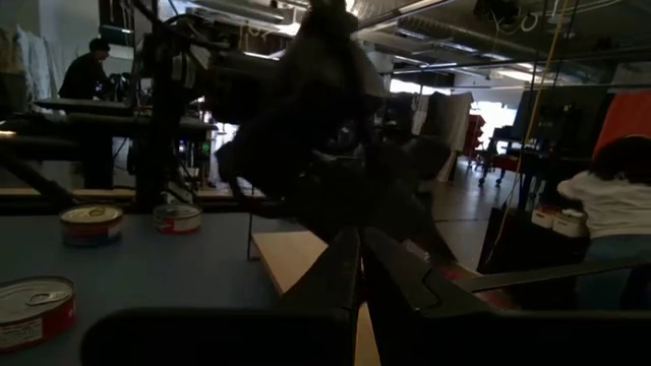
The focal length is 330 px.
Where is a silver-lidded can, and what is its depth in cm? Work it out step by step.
Position in the image: (177, 218)
Opposite edges: (154, 219), (200, 219)
Apparent span = 200 - 154 = 46 px
Actual span ≈ 8.1 cm
Depth = focal length · actual span / apparent span = 330 · 8.1 / 46 = 58.1 cm
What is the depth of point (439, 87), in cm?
453.8
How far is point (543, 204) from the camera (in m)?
2.033
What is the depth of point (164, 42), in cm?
44.4
